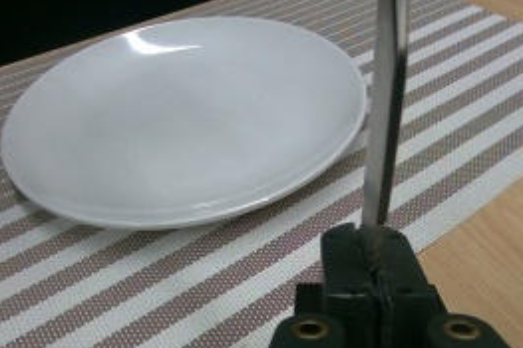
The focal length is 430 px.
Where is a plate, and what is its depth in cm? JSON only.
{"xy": [191, 114], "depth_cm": 25.9}
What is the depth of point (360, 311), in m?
0.07
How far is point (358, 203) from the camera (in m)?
0.21
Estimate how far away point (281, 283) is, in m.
0.18
